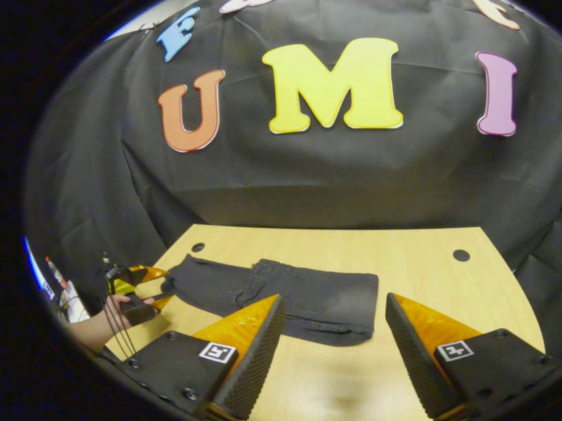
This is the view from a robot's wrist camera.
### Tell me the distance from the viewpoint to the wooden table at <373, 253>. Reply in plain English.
It's about 0.551 m away.

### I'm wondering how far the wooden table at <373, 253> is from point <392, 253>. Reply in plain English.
Approximately 0.056 m.

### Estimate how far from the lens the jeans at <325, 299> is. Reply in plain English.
Somewhere near 0.420 m.

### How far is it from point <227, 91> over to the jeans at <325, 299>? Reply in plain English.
0.704 m

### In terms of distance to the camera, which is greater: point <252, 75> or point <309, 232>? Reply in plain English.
Probably point <309, 232>.

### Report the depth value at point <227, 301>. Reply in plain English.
Estimated at 0.470 m.

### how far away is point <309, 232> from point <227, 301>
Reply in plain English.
Best guess: 0.376 m.

